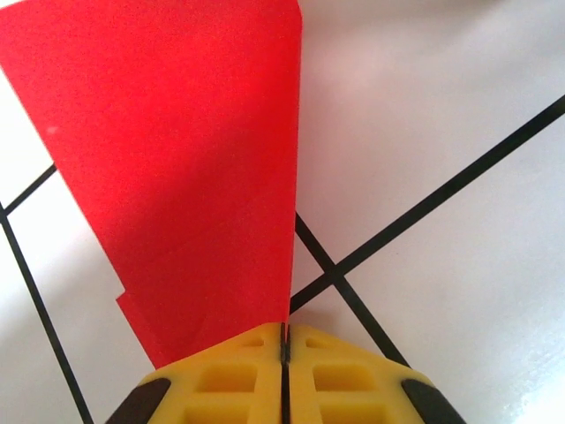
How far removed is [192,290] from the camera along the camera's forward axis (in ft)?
0.325

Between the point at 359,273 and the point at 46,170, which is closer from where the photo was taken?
the point at 359,273

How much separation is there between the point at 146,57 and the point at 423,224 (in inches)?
4.03

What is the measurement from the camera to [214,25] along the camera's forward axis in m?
0.119

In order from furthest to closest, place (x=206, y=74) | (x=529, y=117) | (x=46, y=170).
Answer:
(x=46, y=170) → (x=206, y=74) → (x=529, y=117)

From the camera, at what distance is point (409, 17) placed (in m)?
0.107

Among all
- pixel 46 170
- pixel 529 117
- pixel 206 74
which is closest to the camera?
pixel 529 117

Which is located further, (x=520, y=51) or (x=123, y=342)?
(x=123, y=342)

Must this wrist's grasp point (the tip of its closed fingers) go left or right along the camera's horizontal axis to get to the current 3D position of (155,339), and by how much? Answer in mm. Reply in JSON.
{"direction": "left", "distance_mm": 38}

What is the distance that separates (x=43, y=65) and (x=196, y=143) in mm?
58

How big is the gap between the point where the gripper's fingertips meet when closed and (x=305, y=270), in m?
0.022

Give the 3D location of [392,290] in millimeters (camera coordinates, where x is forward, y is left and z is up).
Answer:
(97, -31, -21)

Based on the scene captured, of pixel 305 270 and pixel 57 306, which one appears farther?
pixel 57 306

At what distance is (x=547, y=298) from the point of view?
0.284ft

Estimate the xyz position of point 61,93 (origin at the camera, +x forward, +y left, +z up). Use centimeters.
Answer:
(11.3, 7.2, 4.0)

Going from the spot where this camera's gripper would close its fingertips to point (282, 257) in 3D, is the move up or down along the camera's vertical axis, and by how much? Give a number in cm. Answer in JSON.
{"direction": "up", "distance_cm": 2.2}

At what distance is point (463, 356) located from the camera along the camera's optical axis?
9.0cm

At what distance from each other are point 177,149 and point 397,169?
6.7cm

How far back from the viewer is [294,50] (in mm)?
116

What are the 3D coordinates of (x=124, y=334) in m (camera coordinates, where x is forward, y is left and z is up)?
(0.120, 0.054, -0.042)

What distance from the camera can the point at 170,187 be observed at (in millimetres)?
105

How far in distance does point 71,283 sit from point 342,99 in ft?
0.387

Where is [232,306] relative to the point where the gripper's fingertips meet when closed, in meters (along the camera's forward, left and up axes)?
(0.004, 0.015, 0.008)

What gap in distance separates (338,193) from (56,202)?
0.112 m

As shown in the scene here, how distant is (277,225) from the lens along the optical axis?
0.103 metres

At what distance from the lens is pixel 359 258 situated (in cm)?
10.1
